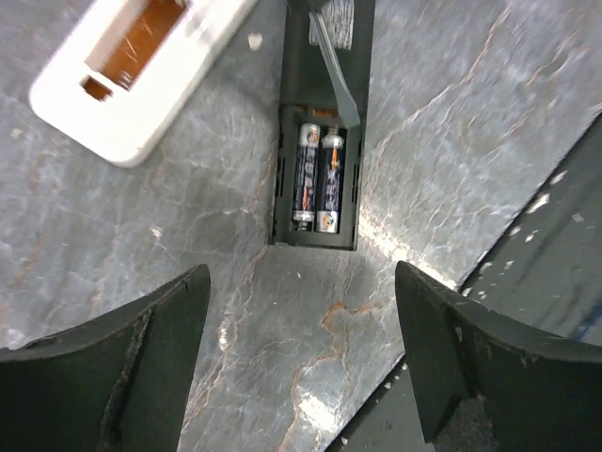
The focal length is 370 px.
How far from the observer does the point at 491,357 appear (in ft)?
0.24

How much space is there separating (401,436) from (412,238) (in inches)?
3.66

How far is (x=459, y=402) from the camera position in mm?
88

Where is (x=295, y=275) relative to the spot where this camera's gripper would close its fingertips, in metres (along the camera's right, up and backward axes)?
(-0.003, -0.003, -0.020)

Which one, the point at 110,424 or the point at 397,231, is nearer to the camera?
the point at 110,424

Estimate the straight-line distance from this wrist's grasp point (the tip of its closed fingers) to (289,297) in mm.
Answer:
24

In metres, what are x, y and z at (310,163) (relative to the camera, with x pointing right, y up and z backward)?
(0.002, 0.027, -0.160)

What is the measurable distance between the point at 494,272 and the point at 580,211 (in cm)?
5.5

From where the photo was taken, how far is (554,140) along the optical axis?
0.18m

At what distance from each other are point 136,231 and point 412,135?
13.5 cm

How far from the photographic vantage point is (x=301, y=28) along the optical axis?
0.524 feet

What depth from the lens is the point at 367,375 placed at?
172mm

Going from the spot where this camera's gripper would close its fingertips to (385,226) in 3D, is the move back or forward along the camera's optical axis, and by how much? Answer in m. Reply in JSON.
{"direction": "forward", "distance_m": 0.025}

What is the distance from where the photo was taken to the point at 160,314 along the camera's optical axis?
10.0cm

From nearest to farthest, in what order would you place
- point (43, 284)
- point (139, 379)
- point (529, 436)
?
point (529, 436) < point (139, 379) < point (43, 284)

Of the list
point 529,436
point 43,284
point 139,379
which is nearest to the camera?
point 529,436

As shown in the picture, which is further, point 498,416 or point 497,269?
point 497,269

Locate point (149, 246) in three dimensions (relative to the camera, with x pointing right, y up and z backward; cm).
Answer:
(-7.0, -0.9, -16.3)

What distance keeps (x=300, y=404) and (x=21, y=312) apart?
129mm

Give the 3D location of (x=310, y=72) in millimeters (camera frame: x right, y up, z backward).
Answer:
(2, 67, -160)

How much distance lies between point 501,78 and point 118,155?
18.2cm

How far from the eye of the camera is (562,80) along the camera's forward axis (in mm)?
185

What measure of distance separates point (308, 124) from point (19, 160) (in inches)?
4.99

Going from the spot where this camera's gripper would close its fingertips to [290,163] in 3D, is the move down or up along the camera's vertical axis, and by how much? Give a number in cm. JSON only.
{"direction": "up", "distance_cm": 4.7}

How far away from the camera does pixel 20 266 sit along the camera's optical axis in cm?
15.7

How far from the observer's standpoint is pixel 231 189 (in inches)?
6.59
